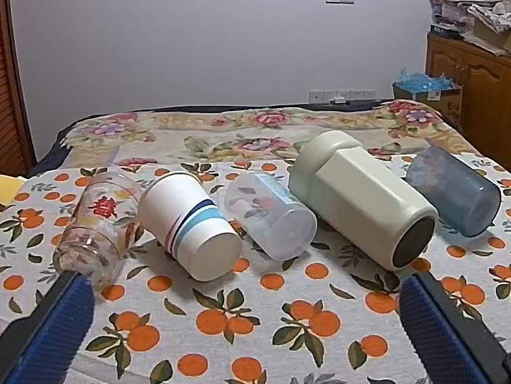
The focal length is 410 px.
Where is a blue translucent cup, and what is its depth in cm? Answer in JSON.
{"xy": [453, 190], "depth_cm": 38.7}
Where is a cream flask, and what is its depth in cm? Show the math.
Pixel: (362, 207)
Endpoints: (336, 230), (388, 167)
Apparent span = √((388 - 336)² + (230 - 167)²) = 82 px
Actual span ≈ 7.5 cm
Depth = focal length × actual span / apparent span = 410 × 7.5 / 82 = 37.5 cm
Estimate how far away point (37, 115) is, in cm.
223.1
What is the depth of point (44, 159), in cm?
117.7
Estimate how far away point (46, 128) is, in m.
2.270
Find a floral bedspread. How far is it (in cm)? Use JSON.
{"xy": [252, 133], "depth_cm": 139.1}
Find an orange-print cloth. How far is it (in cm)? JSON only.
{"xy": [239, 361], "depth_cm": 26.3}
